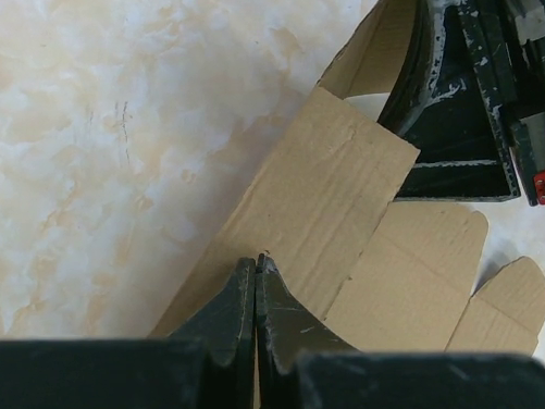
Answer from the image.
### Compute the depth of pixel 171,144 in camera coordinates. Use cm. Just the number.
24.3

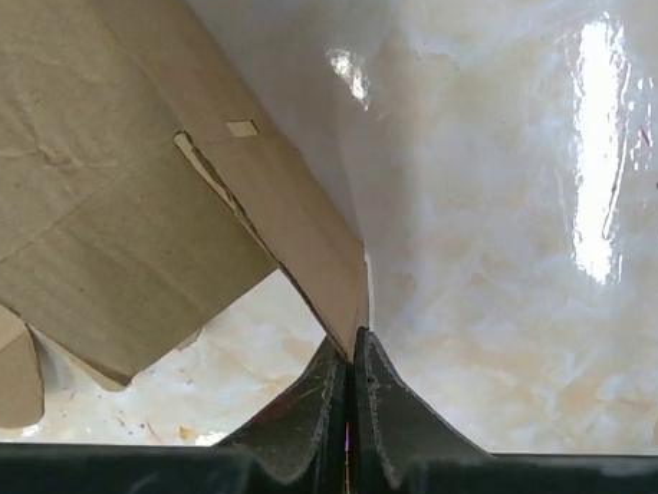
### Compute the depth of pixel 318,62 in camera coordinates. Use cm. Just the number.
18.7

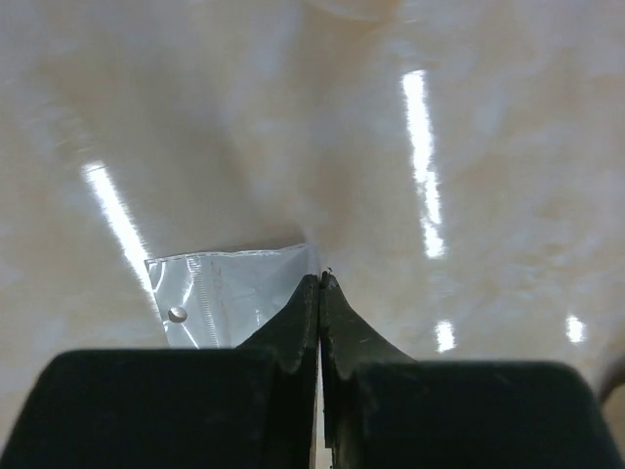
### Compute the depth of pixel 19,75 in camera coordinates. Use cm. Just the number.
12.1

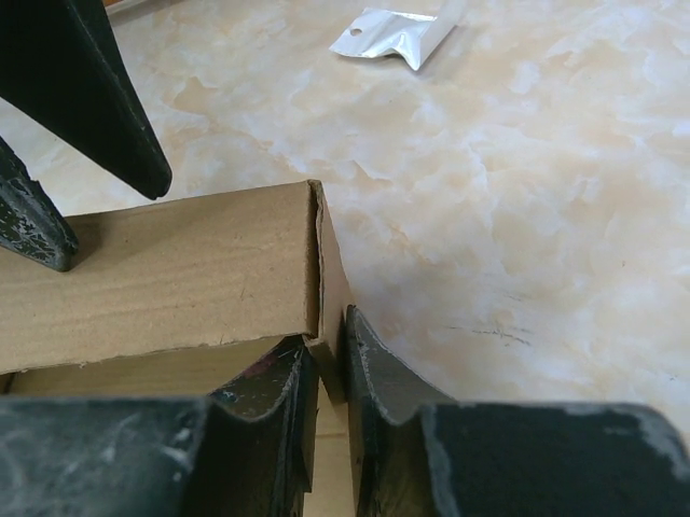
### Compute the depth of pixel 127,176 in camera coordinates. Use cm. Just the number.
15.4

